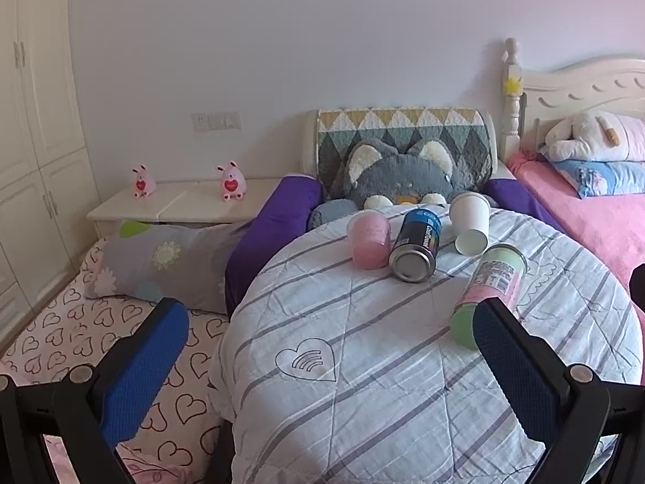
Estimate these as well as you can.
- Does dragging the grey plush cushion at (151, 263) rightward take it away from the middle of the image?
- no
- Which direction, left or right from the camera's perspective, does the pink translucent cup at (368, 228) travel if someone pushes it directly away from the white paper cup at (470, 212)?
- left
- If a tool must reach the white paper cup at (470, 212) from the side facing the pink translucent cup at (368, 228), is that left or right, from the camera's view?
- left
